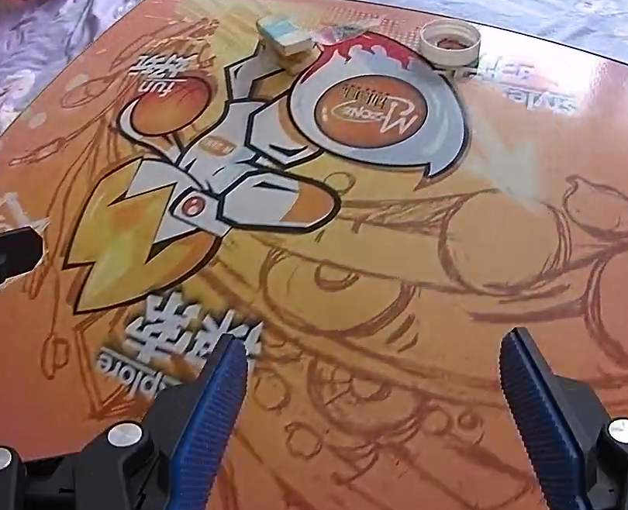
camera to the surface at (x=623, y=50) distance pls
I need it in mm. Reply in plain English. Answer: The photo places the surface at (x=623, y=50) at a depth of 592 mm.
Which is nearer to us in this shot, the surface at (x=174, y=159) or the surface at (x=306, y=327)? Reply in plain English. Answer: Of the two, the surface at (x=174, y=159) and the surface at (x=306, y=327), the one nearest the camera is the surface at (x=306, y=327).
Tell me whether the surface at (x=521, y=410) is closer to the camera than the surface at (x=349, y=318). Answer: Yes
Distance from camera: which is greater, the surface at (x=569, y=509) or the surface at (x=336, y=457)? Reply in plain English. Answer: Checking the surface at (x=569, y=509) against the surface at (x=336, y=457), the farther from the camera turns out to be the surface at (x=336, y=457).
